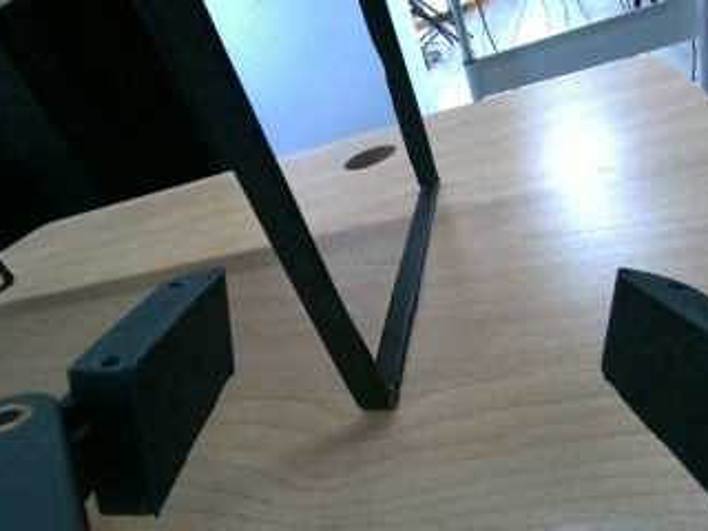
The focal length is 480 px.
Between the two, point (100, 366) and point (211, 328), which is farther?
point (211, 328)

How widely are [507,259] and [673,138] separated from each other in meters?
0.14

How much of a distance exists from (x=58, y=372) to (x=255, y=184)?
248 mm

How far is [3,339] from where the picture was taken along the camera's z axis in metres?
0.38

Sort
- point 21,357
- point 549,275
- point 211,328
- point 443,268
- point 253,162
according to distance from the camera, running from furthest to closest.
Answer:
point 21,357, point 443,268, point 549,275, point 253,162, point 211,328

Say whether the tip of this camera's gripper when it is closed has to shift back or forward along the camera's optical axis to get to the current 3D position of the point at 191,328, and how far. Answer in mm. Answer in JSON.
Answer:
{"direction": "back", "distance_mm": 30}

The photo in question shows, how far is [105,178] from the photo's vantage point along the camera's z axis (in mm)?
1560

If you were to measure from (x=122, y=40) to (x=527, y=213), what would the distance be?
1601 millimetres

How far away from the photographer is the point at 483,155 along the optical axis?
0.34 m

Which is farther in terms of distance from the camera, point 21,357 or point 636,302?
point 21,357

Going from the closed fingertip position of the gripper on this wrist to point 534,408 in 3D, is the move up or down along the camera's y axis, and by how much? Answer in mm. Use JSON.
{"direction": "down", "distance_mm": 40}

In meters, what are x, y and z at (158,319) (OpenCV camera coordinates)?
(-0.031, 0.009, 0.077)

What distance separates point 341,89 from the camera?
1759mm

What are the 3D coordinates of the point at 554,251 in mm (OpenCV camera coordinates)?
(94, -7, 220)

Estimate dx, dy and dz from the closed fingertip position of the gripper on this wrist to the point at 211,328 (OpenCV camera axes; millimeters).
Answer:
(-40, 5, -23)

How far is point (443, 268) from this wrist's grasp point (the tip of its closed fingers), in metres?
0.13

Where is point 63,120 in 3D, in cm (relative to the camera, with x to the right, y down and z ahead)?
(-87.0, -43.5, 147.1)

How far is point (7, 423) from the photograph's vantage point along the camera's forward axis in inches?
2.39

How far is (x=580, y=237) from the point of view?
22.1 cm

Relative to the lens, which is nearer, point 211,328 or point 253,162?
point 211,328

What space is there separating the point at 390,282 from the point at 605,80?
0.28m

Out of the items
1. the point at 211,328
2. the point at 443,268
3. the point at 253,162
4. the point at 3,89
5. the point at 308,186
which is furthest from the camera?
the point at 3,89

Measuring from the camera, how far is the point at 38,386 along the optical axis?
29.8cm

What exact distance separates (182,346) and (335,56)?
5.864 feet

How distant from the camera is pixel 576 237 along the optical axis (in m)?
0.22

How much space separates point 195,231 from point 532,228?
30.3 centimetres

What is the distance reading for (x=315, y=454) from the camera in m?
0.17
